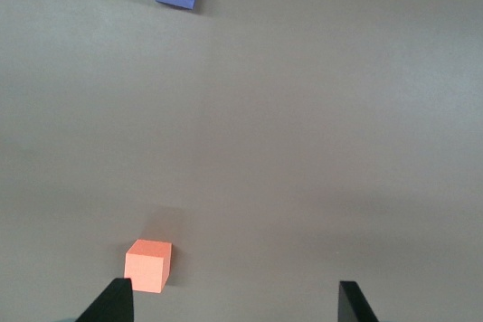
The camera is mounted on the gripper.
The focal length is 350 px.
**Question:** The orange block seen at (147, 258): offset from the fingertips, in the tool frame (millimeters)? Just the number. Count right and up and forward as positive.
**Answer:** -167, -142, 379

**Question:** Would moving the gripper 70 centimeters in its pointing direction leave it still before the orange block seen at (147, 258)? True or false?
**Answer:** False.

